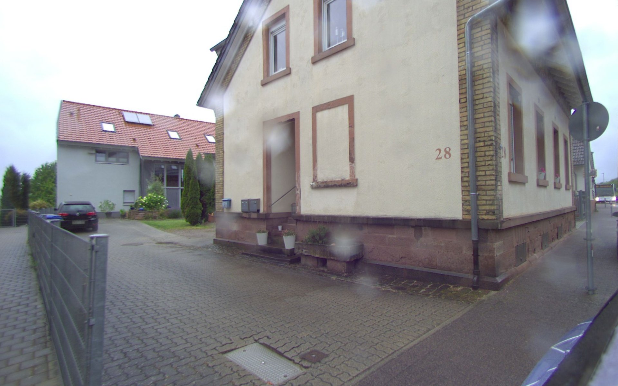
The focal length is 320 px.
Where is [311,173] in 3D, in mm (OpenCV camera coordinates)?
(162, -391, 8424)

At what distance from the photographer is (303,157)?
8.63 meters

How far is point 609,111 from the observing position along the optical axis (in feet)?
15.5

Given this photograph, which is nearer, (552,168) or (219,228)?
(552,168)

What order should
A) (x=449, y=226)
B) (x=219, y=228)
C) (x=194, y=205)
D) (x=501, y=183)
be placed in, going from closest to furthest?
(x=501, y=183) < (x=449, y=226) < (x=219, y=228) < (x=194, y=205)

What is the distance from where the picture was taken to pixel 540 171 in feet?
27.6

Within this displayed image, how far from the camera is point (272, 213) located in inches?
384

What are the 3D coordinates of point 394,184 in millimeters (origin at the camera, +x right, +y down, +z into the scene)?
(1870, -95, 6635)

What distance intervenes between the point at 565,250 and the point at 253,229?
28.3ft

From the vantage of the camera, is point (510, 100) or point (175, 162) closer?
point (510, 100)

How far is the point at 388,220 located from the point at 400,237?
0.39 m

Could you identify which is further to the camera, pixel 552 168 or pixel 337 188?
pixel 552 168

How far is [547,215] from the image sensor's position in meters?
8.02

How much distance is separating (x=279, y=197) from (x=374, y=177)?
12.8 feet

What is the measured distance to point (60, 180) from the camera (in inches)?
945

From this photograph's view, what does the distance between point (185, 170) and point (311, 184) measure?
12.7 m

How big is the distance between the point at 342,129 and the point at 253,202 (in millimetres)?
3904

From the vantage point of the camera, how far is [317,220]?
810 cm

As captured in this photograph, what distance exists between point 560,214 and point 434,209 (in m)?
6.86

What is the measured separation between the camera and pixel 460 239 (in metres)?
5.68

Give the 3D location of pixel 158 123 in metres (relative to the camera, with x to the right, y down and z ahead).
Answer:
(-14.49, -6.29, 31.66)

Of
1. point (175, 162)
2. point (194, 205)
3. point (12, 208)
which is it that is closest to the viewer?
point (194, 205)

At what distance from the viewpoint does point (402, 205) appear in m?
6.52
